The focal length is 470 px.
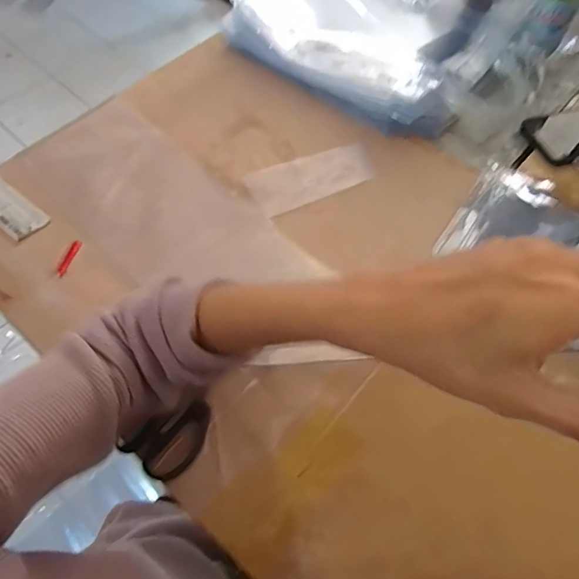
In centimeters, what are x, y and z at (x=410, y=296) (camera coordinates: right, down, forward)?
(5.1, 0.3, 20.0)

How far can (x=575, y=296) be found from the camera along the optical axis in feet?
0.559

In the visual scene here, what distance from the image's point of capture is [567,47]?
0.688 m

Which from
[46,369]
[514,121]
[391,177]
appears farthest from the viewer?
[514,121]

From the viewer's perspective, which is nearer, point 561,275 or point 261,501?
point 561,275

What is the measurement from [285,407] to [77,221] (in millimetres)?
295

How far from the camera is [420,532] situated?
1.151 ft

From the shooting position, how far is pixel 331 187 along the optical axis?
0.527 metres

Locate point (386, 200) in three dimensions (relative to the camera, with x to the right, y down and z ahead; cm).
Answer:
(10.9, -10.0, 52.8)

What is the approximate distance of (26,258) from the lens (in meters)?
0.473

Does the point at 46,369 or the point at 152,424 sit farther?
the point at 152,424

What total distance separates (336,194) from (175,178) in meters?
0.182

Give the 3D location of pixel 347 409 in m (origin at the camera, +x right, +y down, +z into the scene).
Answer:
(0.050, 0.103, 0.400)

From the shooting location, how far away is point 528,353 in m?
0.178

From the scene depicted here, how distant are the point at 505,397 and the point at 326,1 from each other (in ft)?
2.158

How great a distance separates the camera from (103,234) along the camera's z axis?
48.8 cm

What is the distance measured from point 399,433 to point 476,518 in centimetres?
8.2

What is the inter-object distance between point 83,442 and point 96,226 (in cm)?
27.5

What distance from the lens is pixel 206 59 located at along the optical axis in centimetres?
62.5

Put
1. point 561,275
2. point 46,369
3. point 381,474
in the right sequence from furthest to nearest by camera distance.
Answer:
point 381,474, point 46,369, point 561,275

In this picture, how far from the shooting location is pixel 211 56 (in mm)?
629

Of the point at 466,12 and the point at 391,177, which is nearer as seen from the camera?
the point at 391,177

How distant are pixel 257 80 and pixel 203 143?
0.140 metres
